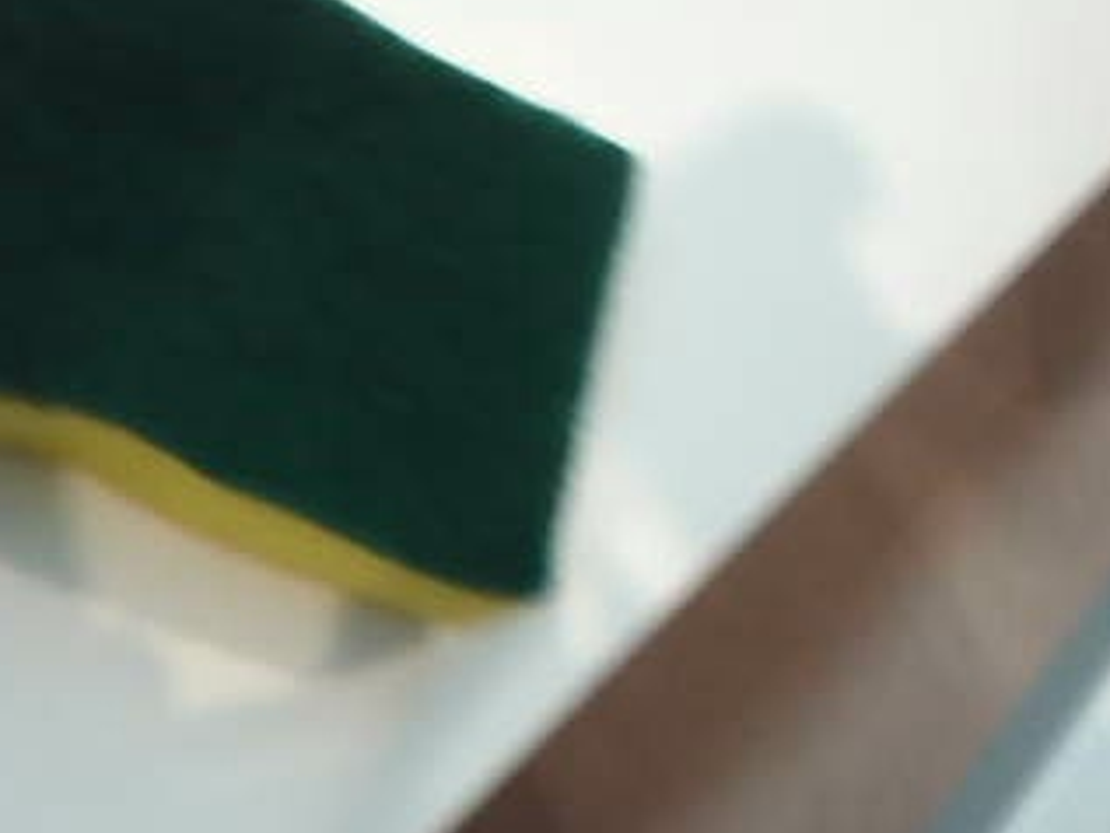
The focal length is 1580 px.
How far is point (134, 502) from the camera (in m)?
0.206
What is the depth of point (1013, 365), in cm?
148.8
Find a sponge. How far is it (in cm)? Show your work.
Pixel: (159, 215)
Edges: (77, 478), (338, 2)
Size in the image = √((338 - 77)² + (478 - 2)²) = 543 px
True size ≈ 6.9 cm
Depth = focal length × true size / size in the image = 1580 × 6.9 / 543 = 20.1 cm
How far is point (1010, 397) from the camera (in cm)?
147.5
